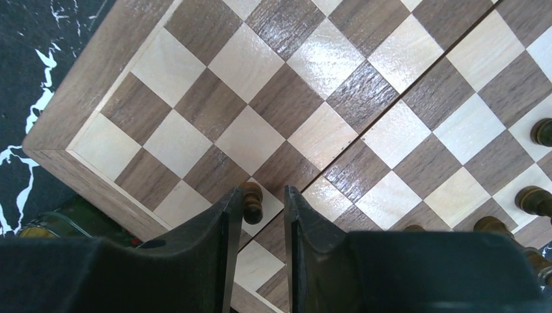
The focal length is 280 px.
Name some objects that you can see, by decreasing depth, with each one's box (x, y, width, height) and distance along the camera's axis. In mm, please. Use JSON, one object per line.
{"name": "dark brown chess piece", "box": [240, 182, 23, 42], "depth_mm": 168}
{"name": "dark brown chess piece", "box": [515, 186, 37, 31], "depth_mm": 165}
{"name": "wooden chessboard", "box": [23, 0, 529, 312], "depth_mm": 158}

